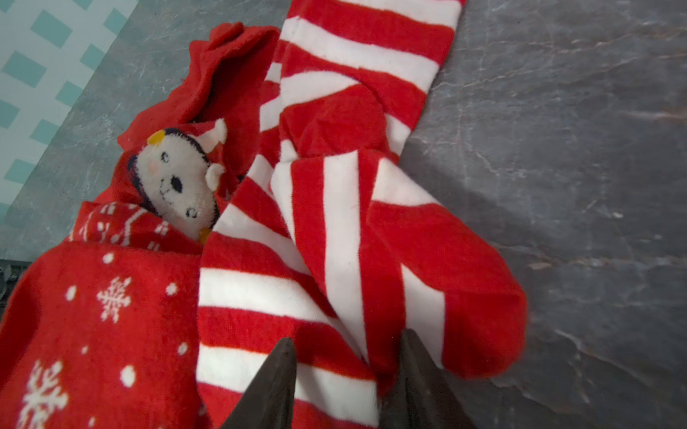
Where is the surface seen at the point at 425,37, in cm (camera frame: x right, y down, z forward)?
(4.1, -8.4, 13.1)

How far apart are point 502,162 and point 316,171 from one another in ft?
0.256

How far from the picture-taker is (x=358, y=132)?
4.69 inches

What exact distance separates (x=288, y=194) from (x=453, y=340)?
0.265 ft

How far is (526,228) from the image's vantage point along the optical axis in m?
0.099

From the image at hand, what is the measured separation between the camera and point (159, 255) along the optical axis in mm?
116

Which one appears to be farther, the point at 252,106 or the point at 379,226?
the point at 252,106

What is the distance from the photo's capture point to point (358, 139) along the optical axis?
118mm

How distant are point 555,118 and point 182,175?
0.588 ft

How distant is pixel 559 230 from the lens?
0.095 metres

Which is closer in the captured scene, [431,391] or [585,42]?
[431,391]

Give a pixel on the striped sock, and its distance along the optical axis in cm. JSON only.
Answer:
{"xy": [339, 224], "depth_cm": 10.5}

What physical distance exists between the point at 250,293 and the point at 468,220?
0.298 ft

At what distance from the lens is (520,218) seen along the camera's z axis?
3.99 inches

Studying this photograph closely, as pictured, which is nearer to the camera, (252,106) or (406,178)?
(406,178)

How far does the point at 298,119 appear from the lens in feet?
0.429

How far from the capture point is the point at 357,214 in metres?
0.103

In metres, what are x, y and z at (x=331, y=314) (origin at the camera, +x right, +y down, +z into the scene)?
(-0.005, 0.035, 0.100)
